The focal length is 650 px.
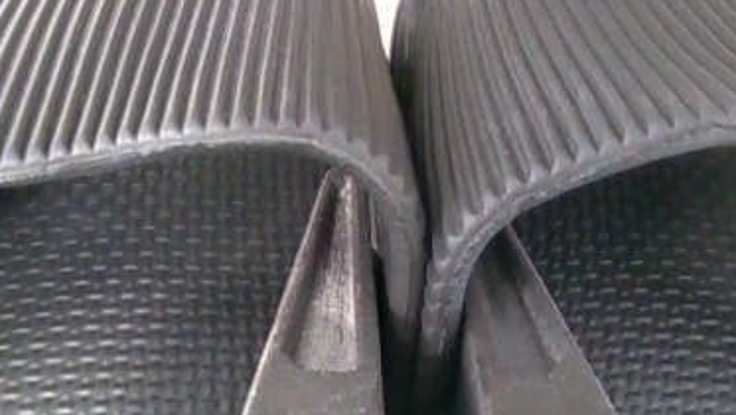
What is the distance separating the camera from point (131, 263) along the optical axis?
0.137 metres

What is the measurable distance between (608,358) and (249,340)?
74 millimetres

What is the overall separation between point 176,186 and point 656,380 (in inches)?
4.34

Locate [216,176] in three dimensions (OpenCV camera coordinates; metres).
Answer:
(-0.034, -0.007, 0.144)

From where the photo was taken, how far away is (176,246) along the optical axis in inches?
5.47

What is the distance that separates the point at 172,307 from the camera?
13.3cm

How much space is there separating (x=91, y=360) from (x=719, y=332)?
0.130m

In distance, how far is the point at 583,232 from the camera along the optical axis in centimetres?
14.5

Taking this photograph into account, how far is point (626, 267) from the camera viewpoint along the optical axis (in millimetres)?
144

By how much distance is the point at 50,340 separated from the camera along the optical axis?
0.419 ft

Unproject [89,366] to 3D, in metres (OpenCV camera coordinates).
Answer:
(-0.055, 0.031, 0.126)

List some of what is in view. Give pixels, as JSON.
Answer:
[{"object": "ribbed straps", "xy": [182, 72]}]

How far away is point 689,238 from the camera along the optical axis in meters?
0.146

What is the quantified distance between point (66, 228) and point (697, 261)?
14.0 cm

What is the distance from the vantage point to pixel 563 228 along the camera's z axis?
0.145 meters
